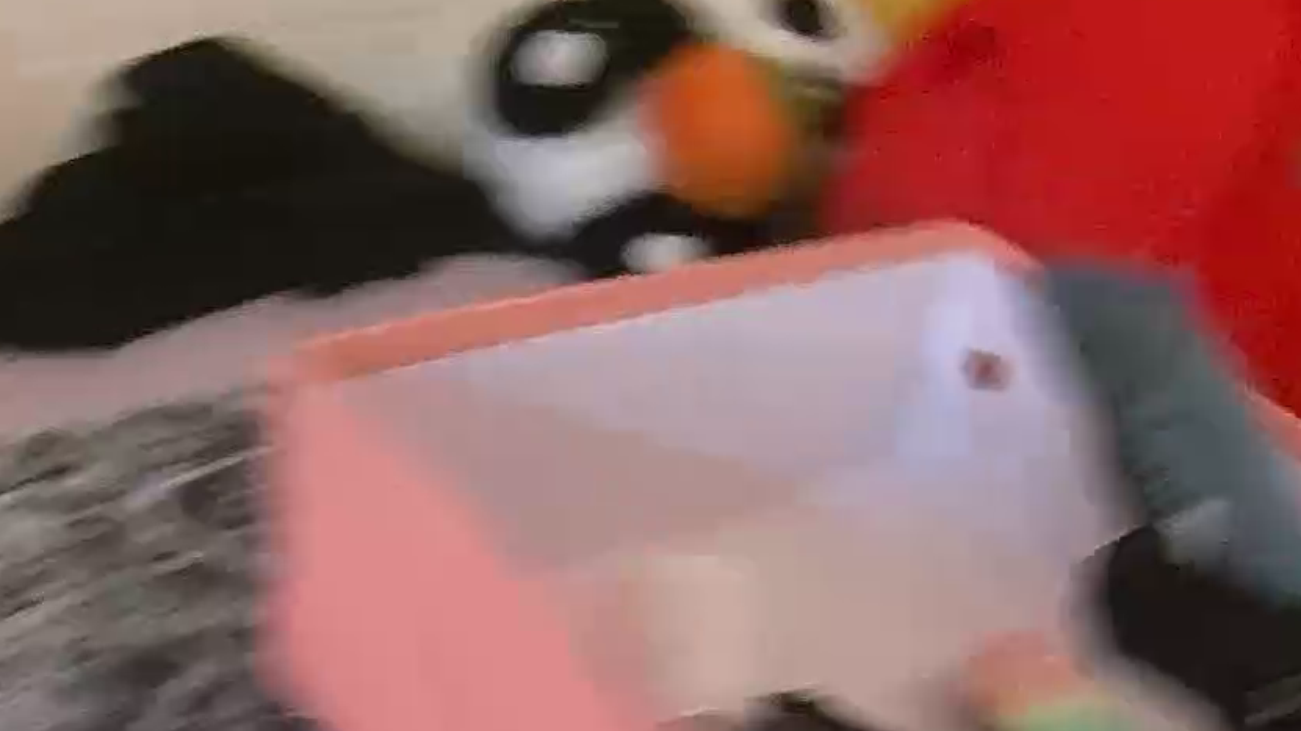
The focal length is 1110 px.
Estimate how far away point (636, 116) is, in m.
0.64
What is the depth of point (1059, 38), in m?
0.52
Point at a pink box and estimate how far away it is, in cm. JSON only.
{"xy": [869, 428], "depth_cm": 49.5}
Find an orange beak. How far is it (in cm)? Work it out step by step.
Position in the image: (720, 124)
Edges: (701, 44), (746, 218)
Span in pixels = √((746 - 701)² + (218 - 44)²) = 180 px
Actual span ≈ 10.8 cm
Distance from the camera = focal length · actual span / span in pixels = 1110 · 10.8 / 180 = 66.6 cm
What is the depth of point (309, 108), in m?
0.66
